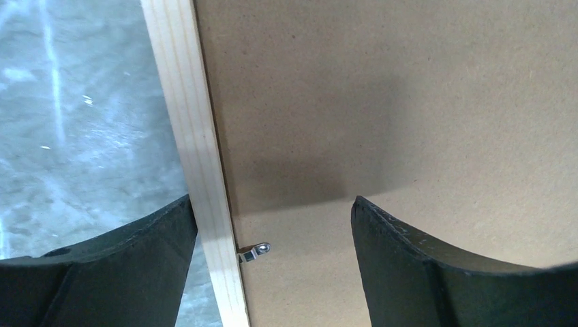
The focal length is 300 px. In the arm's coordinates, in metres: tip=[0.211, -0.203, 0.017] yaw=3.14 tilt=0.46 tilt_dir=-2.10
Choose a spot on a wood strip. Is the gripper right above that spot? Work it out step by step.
Wood strip: pixel (169, 15)
Where the gripper would land: (274, 194)
Offset right in the image ≈ -0.037 m
Offset up in the image ≈ 0.084 m
Image right, in the arm's axes = (cos(yaw), sin(yaw)) = (cos(3.14), sin(3.14)) = (-1.000, 0.002)
Image up, in the arm's axes = (-sin(yaw), cos(yaw)) = (-0.002, -1.000)
Move = offset right · image right + offset up · image up = -0.037 · (-1.000, 0.002) + 0.084 · (-0.002, -1.000) = (0.037, -0.084) m
New position = tip + move = (0.211, -0.203) + (0.037, -0.084) = (0.248, -0.287) m
Length of the move = √(0.037² + (-0.084)²) = 0.092 m
Lined up (within 0.02 m)? 0.092 ≥ 0.02, so no
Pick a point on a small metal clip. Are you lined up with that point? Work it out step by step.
Small metal clip: pixel (247, 253)
Where the gripper would land: (274, 194)
Offset right in the image ≈ -0.016 m
Offset up in the image ≈ -0.037 m
Image right, in the arm's axes = (cos(yaw), sin(yaw)) = (cos(3.14), sin(3.14)) = (-1.000, 0.002)
Image up, in the arm's axes = (-sin(yaw), cos(yaw)) = (-0.002, -1.000)
Move = offset right · image right + offset up · image up = -0.016 · (-1.000, 0.002) + (-0.037) · (-0.002, -1.000) = (0.016, 0.037) m
New position = tip + move = (0.211, -0.203) + (0.016, 0.037) = (0.227, -0.166) m
Length of the move = √(0.016² + 0.037²) = 0.040 m
Lined up (within 0.02 m)? 0.040 ≥ 0.02, so no
